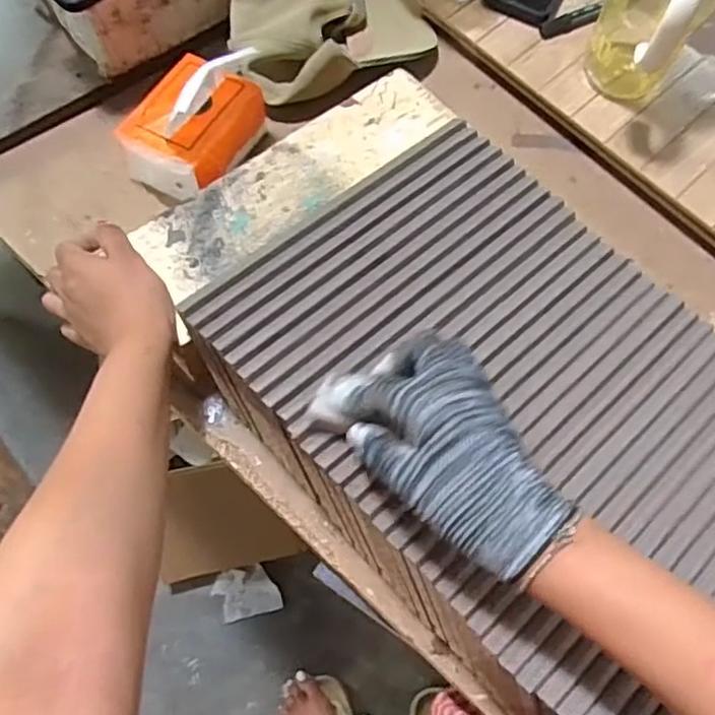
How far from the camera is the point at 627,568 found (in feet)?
1.082

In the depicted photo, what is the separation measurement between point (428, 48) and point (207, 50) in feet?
0.783

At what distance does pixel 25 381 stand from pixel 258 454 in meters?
1.187

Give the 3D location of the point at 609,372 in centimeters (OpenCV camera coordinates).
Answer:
(18.9, 1.1, 49.6)

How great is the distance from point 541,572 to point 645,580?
4.9 cm

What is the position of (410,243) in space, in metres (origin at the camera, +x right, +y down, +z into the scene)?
(0.043, -0.092, 0.532)

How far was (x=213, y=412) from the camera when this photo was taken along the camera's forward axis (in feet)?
1.810

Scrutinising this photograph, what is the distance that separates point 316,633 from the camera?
1.317 m

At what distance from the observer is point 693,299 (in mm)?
655

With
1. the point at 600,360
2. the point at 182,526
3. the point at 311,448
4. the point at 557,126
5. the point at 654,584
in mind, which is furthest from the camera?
the point at 182,526

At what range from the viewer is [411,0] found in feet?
2.473

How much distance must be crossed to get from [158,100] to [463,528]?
0.484 meters

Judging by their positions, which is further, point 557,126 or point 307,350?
point 557,126

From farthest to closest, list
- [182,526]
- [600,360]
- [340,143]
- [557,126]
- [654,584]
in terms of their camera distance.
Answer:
1. [182,526]
2. [557,126]
3. [340,143]
4. [600,360]
5. [654,584]

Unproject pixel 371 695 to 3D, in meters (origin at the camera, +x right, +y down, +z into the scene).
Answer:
(0.026, 0.651, 1.277)

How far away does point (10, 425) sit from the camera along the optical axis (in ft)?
4.692

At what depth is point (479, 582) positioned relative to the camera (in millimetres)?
413

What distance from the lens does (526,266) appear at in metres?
0.535

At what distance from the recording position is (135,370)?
408 mm

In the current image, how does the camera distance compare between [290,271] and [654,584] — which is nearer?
[654,584]

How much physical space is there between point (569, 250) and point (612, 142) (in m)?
0.205

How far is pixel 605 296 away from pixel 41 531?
16.81 inches

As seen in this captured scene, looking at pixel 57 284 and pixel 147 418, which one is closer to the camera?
pixel 147 418
